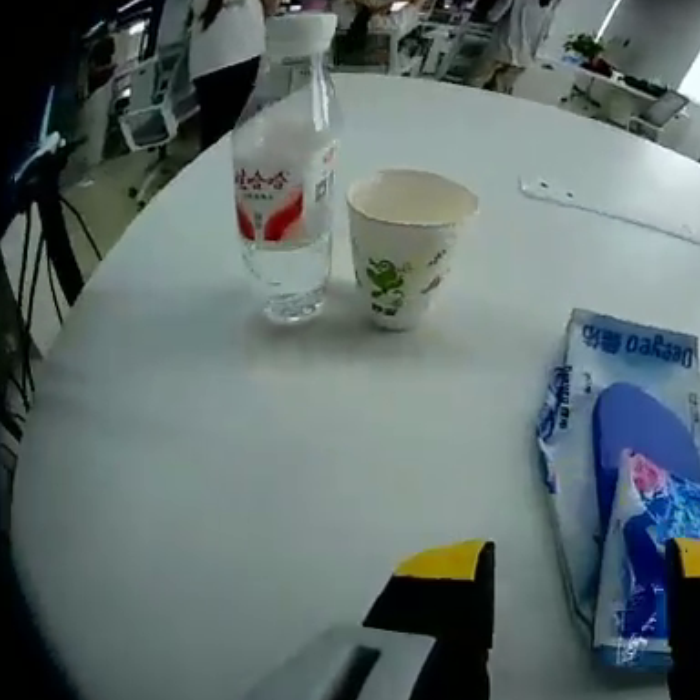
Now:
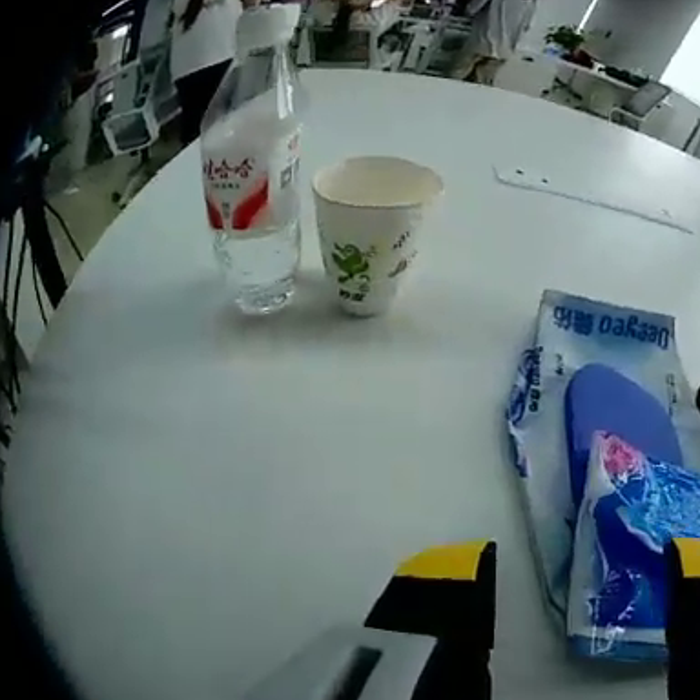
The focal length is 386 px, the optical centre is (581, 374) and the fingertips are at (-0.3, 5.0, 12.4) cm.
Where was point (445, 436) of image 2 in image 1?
[477, 452]
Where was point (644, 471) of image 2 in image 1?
[668, 488]
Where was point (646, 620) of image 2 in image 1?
[664, 630]
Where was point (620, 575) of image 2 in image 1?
[645, 588]
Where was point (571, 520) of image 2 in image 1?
[599, 537]
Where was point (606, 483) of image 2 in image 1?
[637, 503]
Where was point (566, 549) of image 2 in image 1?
[593, 565]
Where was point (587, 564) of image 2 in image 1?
[615, 579]
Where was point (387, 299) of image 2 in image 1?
[419, 314]
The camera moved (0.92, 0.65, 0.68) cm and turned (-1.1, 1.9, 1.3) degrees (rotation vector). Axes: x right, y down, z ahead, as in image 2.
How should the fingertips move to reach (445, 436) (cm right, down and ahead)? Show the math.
In image 1: (477, 452)
Lens distortion: too large to triangulate
Depth by eye: about 18.6 cm
Right of the camera: about -6.9 cm
Down from the camera: about 3.2 cm
Offset = (right, down, depth) - fingertips = (-6.9, 3.2, 18.6) - (-0.3, 5.0, 12.4) = (-6.6, -1.8, 6.2) cm
Is that point where the fingertips would close? no
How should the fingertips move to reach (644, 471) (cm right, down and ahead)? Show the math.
In image 1: (668, 488)
Lens distortion: too large to triangulate
Depth by eye: about 18.6 cm
Right of the camera: about 3.2 cm
Down from the camera: about 4.8 cm
Offset = (right, down, depth) - fingertips = (3.2, 4.8, 18.6) - (-0.3, 5.0, 12.4) = (3.5, -0.2, 6.2) cm
Is that point where the fingertips would close? no
